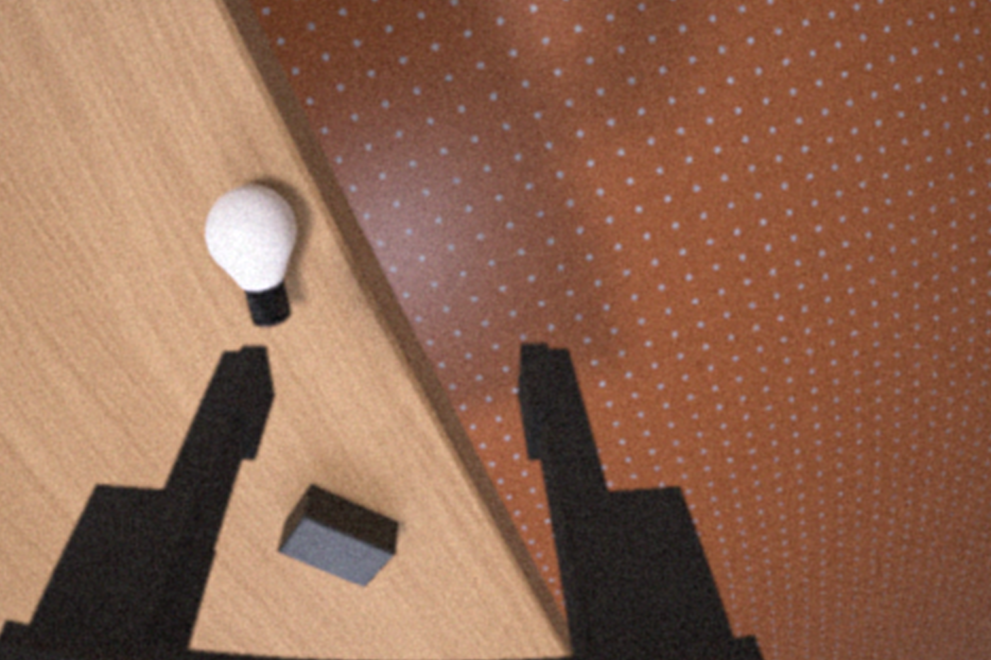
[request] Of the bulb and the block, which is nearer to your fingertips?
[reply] bulb
